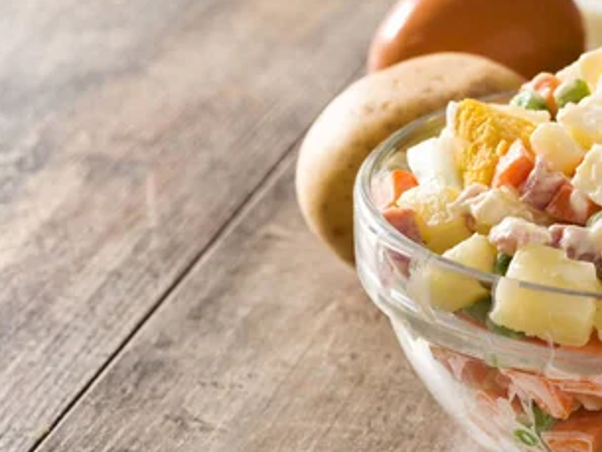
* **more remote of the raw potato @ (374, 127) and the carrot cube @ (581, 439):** the raw potato
